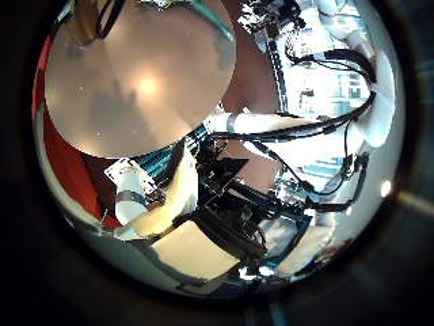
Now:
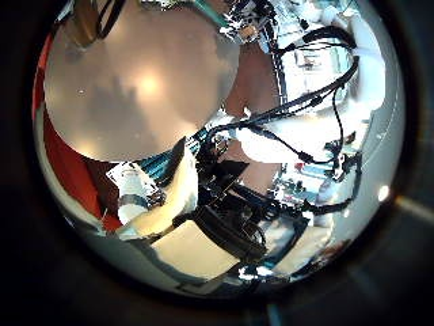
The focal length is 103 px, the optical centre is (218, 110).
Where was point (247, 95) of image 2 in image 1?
[246, 95]
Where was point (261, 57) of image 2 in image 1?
[258, 57]
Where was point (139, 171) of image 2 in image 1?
[137, 169]
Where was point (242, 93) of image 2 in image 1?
[241, 92]
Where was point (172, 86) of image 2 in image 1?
[170, 83]
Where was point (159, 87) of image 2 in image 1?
[158, 87]
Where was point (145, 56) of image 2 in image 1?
[144, 55]
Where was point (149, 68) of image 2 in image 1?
[149, 68]
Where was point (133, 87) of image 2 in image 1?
[133, 86]
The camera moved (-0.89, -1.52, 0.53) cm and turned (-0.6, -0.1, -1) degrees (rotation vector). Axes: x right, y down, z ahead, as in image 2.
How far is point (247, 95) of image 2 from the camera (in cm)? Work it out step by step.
Match in image 1: (246, 95)
Lens distortion: small
Corrected for the turn = (246, 95) rotated by (0.6, 0.1, 1) degrees = (247, 94)
Parallax in y = 94 - 95 = -1 px, too small to triangulate
Estimated depth ~ 183.6 cm
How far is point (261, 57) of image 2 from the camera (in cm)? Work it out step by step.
Match in image 1: (258, 57)
Lens distortion: too large to triangulate
Estimated depth ~ 217.2 cm
